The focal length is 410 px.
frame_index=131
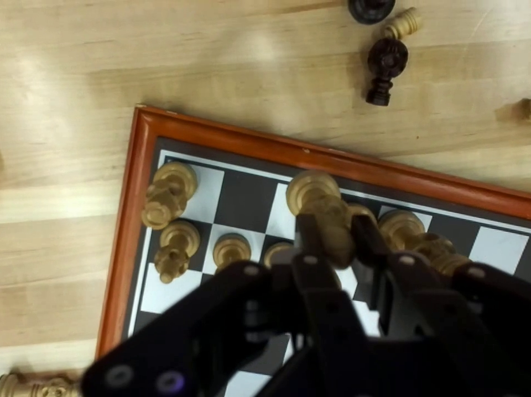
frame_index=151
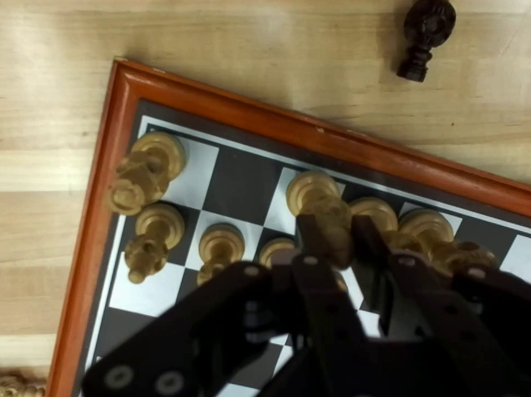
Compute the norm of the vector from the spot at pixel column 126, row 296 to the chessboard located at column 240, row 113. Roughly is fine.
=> 137 mm
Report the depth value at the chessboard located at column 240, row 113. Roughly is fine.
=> 235 mm
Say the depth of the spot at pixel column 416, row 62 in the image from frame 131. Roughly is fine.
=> 296 mm
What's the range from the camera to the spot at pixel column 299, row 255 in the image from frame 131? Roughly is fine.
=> 128 mm
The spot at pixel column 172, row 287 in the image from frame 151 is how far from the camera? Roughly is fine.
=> 260 mm
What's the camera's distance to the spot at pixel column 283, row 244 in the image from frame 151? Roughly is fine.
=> 246 mm
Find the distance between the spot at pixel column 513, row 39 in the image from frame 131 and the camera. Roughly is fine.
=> 296 mm
